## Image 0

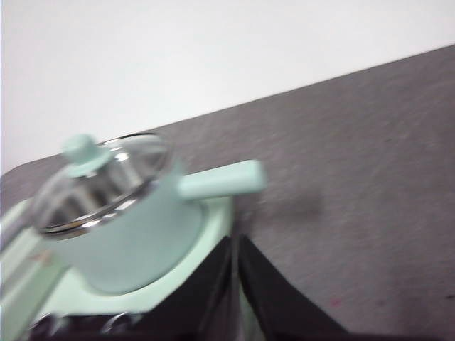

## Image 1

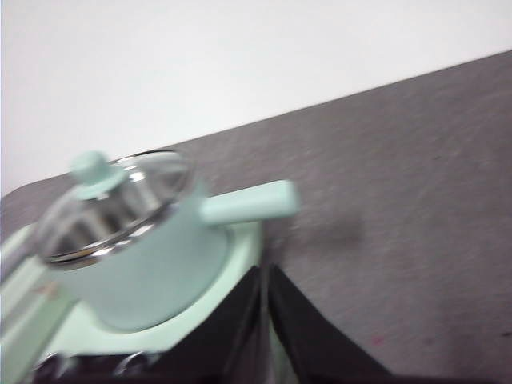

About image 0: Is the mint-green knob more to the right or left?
left
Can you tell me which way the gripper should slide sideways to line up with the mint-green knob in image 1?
left
